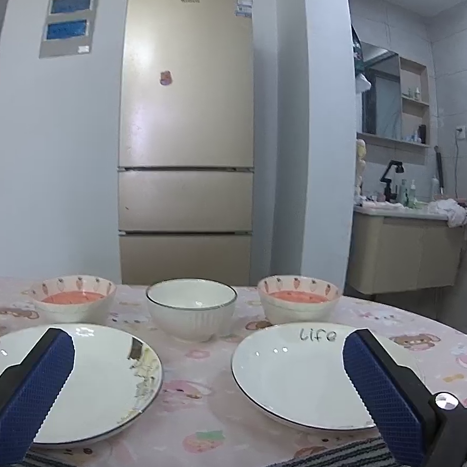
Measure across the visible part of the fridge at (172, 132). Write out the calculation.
Physical size ≈ 50.0 cm
Opposite edges: (119, 132), (252, 134)
Size in pixels = √((252 - 119)² + (134 - 132)²) = 133 px
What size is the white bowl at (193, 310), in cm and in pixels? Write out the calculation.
Physical size ≈ 9.9 cm
Opposite edges: (149, 310), (234, 310)
Size in pixels = 234 - 149 = 85 px
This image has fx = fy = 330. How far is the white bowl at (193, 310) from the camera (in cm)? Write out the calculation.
Distance = focal length × physical size / size in pixels = 330 × 9.9 / 85 = 38.4 cm
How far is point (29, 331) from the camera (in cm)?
32.5
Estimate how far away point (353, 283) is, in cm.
151.1
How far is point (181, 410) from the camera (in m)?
0.264
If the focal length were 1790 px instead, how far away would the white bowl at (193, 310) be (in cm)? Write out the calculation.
Distance = focal length × physical size / size in pixels = 1790 × 9.9 / 85 = 208.5 cm
